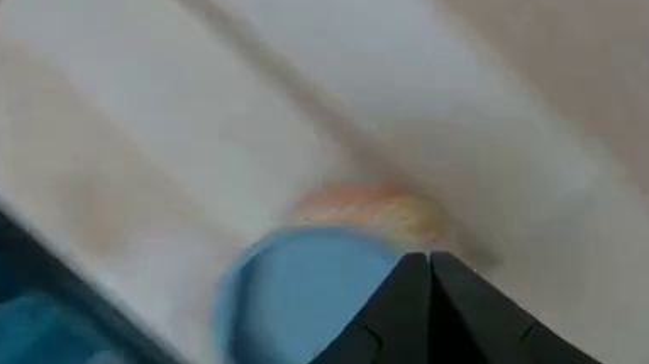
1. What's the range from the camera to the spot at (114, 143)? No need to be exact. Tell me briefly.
It's about 189 millimeters away.
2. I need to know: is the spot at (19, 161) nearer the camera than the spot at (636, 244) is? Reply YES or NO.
NO
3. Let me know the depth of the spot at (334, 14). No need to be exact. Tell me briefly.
Approximately 151 millimeters.
